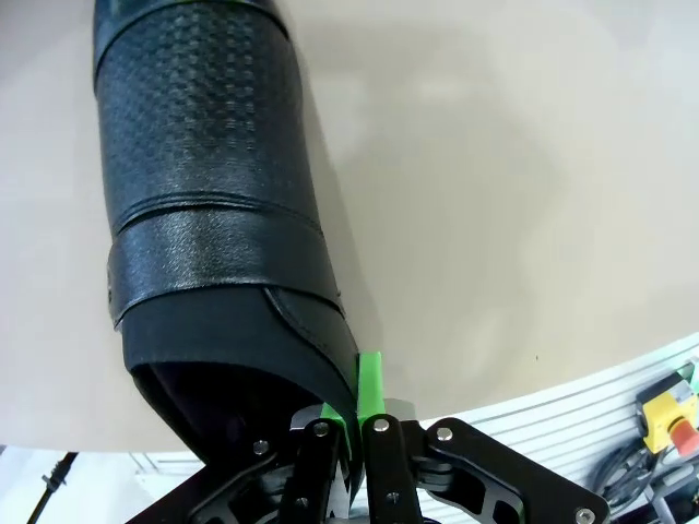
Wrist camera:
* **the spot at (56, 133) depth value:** 16.0 cm
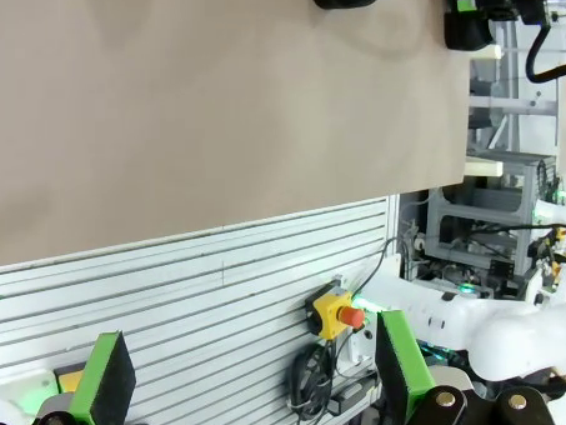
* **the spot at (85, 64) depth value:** 36.7 cm
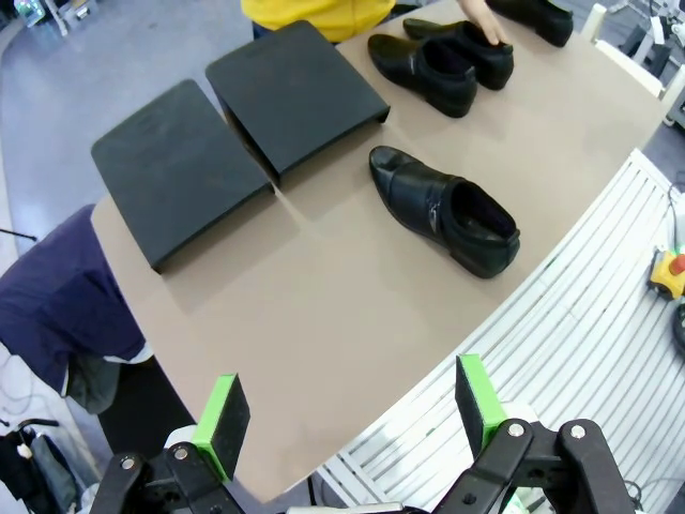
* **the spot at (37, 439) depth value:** 110.8 cm
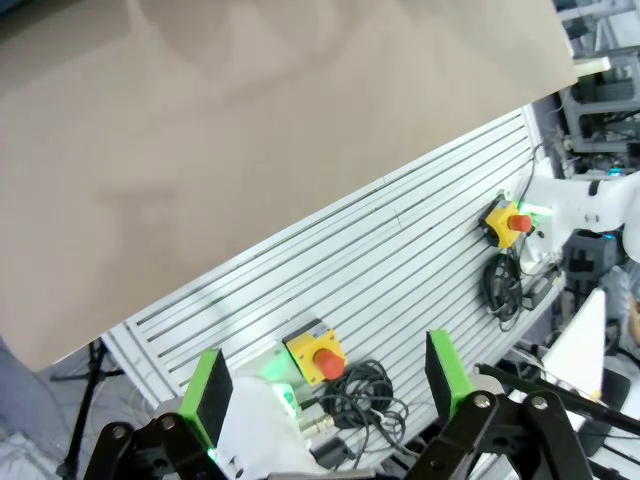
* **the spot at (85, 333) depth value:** 32.9 cm
